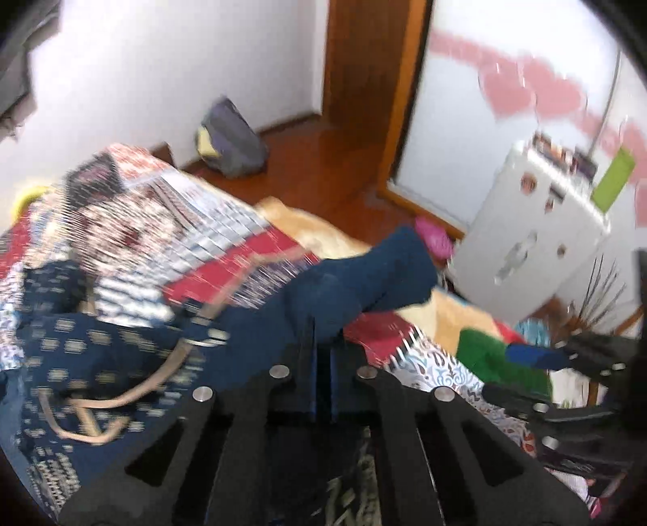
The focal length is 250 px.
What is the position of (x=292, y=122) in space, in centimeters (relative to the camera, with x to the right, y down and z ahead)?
(-25.5, -110.9, 175.5)

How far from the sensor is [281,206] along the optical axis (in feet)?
1.182

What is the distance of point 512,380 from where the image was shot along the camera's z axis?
0.596 feet

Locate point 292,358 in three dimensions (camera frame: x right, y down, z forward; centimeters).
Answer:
(-1.3, 3.8, 9.2)

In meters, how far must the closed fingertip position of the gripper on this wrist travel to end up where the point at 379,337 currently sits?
0.099

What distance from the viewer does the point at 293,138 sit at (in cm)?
160.2

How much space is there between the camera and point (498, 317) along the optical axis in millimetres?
707

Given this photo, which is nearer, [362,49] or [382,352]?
[382,352]

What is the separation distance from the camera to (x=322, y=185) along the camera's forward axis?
4.094ft

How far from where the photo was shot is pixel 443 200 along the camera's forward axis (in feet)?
3.310

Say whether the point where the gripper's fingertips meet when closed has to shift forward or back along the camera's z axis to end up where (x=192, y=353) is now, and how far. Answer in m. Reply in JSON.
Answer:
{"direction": "forward", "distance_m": 0.037}

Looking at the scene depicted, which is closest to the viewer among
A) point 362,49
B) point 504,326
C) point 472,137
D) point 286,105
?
point 504,326

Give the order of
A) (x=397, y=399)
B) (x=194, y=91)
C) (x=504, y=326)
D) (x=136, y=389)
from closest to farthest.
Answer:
(x=397, y=399)
(x=136, y=389)
(x=504, y=326)
(x=194, y=91)

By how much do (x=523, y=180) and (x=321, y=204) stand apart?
0.870 m

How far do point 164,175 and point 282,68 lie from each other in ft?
4.815

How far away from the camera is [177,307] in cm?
19.1

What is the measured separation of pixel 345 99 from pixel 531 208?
1.597m

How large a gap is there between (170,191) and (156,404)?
391mm

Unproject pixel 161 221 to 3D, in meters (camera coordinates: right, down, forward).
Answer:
(-0.272, -0.066, 0.346)

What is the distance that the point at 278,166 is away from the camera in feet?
4.411

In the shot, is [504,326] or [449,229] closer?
[504,326]

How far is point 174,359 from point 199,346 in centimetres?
2.7

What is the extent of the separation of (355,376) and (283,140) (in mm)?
1762

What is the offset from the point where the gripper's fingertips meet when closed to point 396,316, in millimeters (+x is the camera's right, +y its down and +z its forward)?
(70, 18, 97)

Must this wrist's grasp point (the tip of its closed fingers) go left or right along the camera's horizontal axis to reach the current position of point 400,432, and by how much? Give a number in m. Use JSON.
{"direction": "right", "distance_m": 0.020}

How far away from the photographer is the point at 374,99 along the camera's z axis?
4.719ft

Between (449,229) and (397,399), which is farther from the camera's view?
(449,229)
